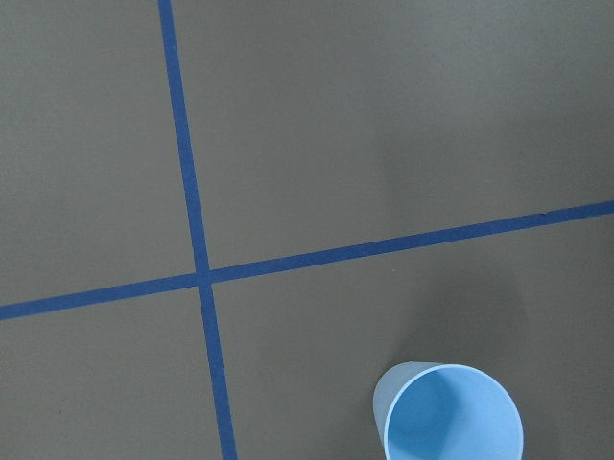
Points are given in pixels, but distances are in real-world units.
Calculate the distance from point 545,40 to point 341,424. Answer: Approximately 35.2 cm.
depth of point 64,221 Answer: It's roughly 33.1 cm from the lens.
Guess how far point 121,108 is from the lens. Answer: Estimated at 34.5 cm.
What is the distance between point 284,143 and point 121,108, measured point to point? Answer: That's roughly 12.9 cm.
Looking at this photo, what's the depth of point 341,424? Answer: Depth: 32.3 cm.
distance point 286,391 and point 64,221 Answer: approx 20.6 cm
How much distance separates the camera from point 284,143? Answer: About 34.9 cm from the camera.
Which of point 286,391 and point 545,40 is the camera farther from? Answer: Point 545,40, I'd say.
